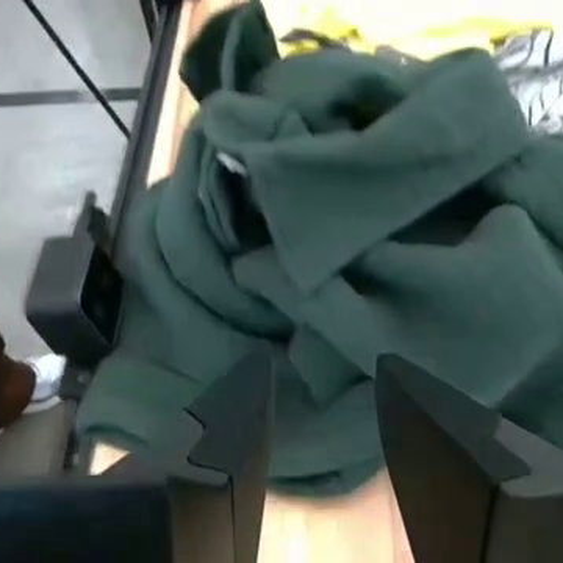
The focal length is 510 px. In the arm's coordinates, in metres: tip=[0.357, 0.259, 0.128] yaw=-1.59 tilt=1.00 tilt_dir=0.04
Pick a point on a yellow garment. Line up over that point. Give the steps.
Yellow garment: at (404, 28)
Going straight down, the gripper lands at: (333, 512)
Gap right in the picture ≈ 0.065 m
Gap up in the picture ≈ 0.278 m
Picture right, in the arm's axes = (cos(yaw), sin(yaw)) = (cos(-1.59), sin(-1.59)) = (-0.019, -1.000)
Picture up, in the arm's axes = (-sin(yaw), cos(yaw)) = (1.000, -0.019)
Move = gap right * picture right + gap up * picture up = 0.065 * (-0.019, -1.000) + 0.278 * (1.000, -0.019) = (0.277, -0.070) m
New position = tip + move = (0.357, 0.259) + (0.277, -0.070) = (0.634, 0.189) m
Length of the move = sqrt(0.277^2 + (-0.070)^2) = 0.286 m
Lined up already (within 0.02 m)? 0.286 >= 0.02, so no
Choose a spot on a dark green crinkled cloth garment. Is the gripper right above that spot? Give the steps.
Dark green crinkled cloth garment: at (368, 225)
Going straight down, the gripper lands at: (333, 512)
Gap right in the picture ≈ 0.019 m
Gap up in the picture ≈ 0.081 m
Picture right, in the arm's axes = (cos(yaw), sin(yaw)) = (cos(-1.59), sin(-1.59)) = (-0.019, -1.000)
Picture up, in the arm's axes = (-sin(yaw), cos(yaw)) = (1.000, -0.019)
Move = gap right * picture right + gap up * picture up = 0.019 * (-0.019, -1.000) + 0.081 * (1.000, -0.019) = (0.081, -0.021) m
New position = tip + move = (0.357, 0.259) + (0.081, -0.021) = (0.438, 0.238) m
Length of the move = sqrt(0.081^2 + (-0.021)^2) = 0.084 m
Lined up (within 0.02 m)? 0.084 >= 0.02, so no
